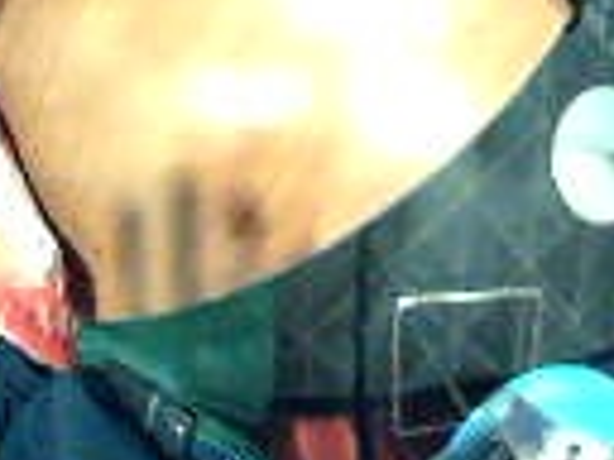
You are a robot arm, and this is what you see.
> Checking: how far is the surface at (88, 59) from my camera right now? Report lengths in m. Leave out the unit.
0.18
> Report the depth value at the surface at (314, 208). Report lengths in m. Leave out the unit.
0.19
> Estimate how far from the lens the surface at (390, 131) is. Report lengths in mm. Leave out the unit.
182
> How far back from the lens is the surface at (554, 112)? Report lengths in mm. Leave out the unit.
974
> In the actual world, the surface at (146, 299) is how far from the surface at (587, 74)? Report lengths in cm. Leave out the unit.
139
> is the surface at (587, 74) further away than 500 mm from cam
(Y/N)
Y
